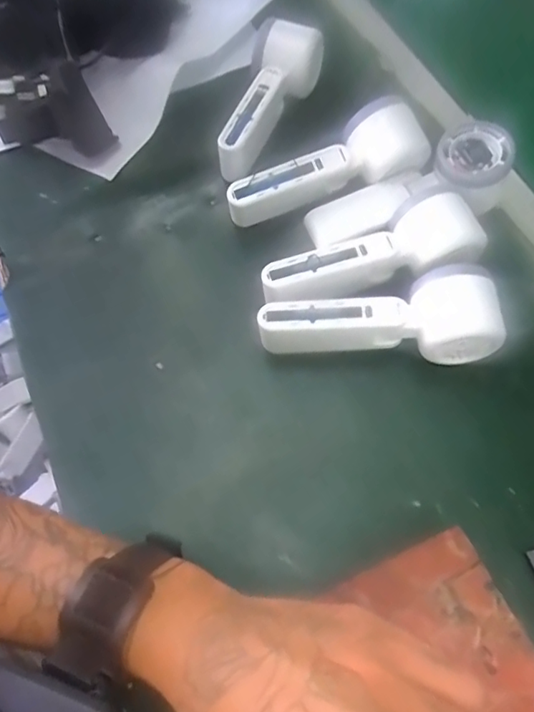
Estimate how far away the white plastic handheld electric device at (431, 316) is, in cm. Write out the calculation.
Opposite edges: (266, 349), (499, 301)
Actual size ≈ 16.8 cm
Size in pixels = √((499 − 266)² + (349 − 301)²) = 238 px
Focal length ≈ 550 px
Distance = focal length × actual size / size in pixels = 550 × 16.8 / 238 = 38.8 cm
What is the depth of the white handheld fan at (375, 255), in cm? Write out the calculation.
Opposite edges: (262, 283), (479, 222)
Actual size ≈ 16.8 cm
Size in pixels = √((479 − 262)² + (283 − 222)²) = 225 px
Distance = focal length × actual size / size in pixels = 550 × 16.8 / 225 = 41.1 cm
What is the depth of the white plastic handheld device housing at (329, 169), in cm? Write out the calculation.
Opposite edges: (226, 194), (421, 127)
Actual size ≈ 16.8 cm
Size in pixels = √((421 − 226)² + (194 − 127)²) = 206 px
Distance = focal length × actual size / size in pixels = 550 × 16.8 / 206 = 44.9 cm
